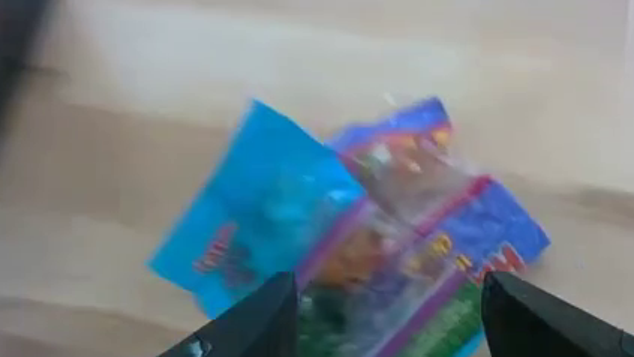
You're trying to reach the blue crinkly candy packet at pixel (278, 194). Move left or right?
Left.
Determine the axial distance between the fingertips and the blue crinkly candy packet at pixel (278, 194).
5 centimetres.
